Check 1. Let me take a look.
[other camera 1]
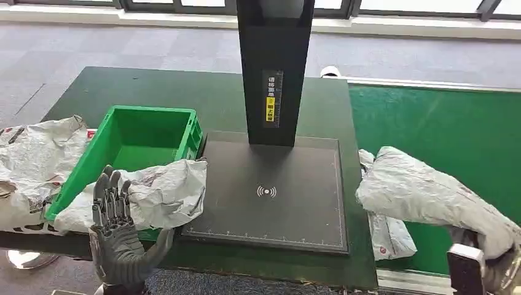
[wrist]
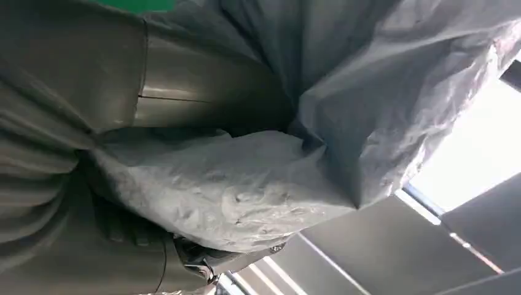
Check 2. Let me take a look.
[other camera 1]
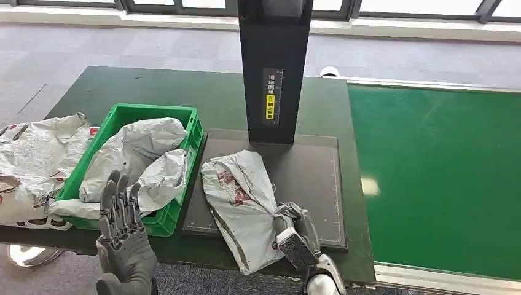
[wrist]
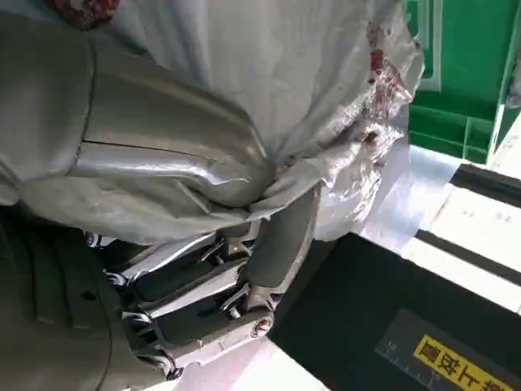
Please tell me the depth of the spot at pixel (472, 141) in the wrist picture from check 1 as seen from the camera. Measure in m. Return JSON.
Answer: {"estimate_m": 1.93}
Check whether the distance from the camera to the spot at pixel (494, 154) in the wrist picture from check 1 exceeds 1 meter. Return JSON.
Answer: {"estimate": true}
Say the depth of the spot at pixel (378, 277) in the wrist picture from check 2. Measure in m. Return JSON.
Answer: {"estimate_m": 0.34}
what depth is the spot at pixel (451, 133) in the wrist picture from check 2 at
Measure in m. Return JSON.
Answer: {"estimate_m": 0.39}
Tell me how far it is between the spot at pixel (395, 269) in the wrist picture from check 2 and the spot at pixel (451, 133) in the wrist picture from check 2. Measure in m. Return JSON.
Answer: {"estimate_m": 0.16}
